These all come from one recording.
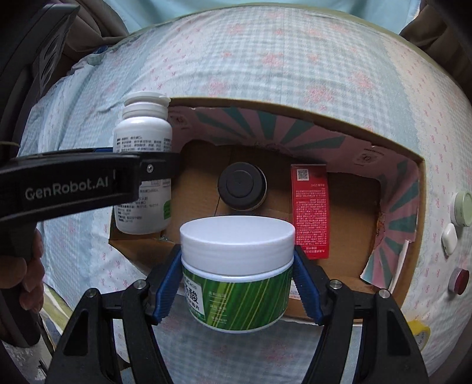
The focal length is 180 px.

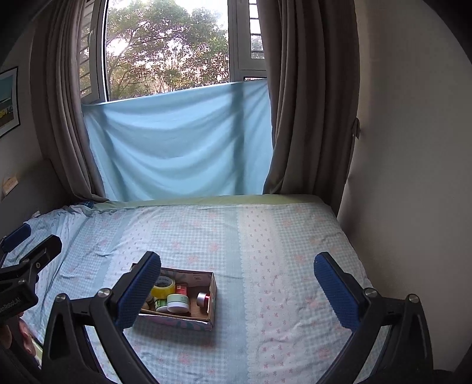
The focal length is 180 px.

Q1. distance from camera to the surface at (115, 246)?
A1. 739 millimetres

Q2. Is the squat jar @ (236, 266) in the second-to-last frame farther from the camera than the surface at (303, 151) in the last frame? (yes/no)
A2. No

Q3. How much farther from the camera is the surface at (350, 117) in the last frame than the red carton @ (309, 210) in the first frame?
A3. 547 millimetres

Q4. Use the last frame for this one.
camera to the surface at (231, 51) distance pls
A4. 749 millimetres

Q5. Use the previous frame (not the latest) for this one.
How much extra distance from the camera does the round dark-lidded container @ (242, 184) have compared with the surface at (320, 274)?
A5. 103 millimetres

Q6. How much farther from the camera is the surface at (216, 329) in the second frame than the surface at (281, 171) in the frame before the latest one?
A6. 255 millimetres

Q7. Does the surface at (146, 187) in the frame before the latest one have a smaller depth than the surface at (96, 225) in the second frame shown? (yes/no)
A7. Yes

